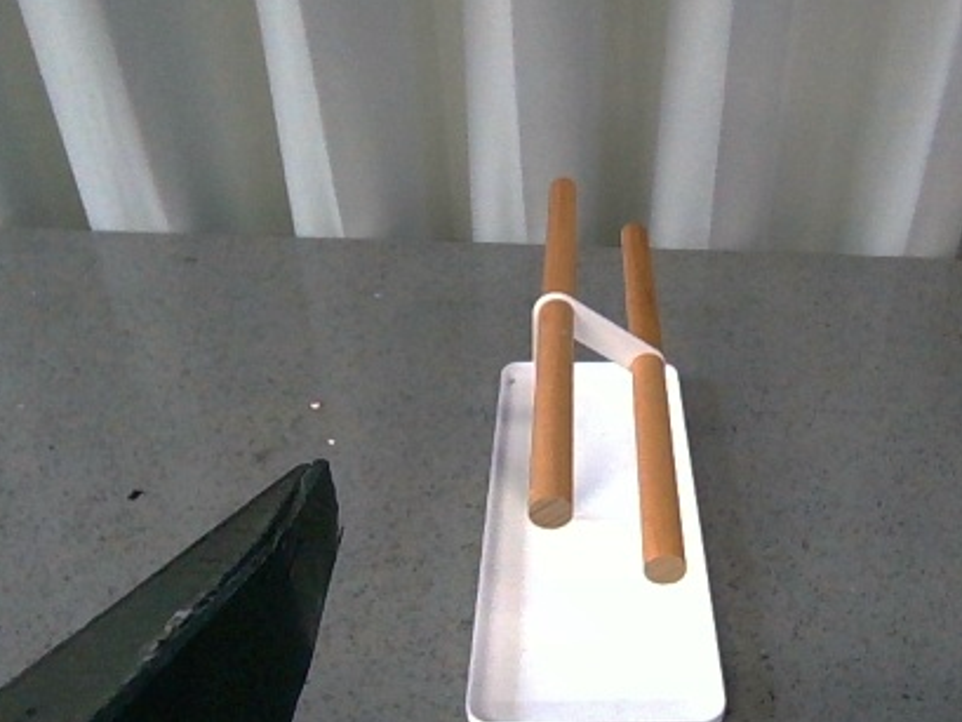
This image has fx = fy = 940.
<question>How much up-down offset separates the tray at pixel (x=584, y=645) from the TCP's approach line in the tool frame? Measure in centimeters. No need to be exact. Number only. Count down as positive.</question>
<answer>27</answer>
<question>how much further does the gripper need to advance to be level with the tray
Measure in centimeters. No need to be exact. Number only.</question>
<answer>20</answer>
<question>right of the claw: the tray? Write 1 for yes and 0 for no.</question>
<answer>0</answer>
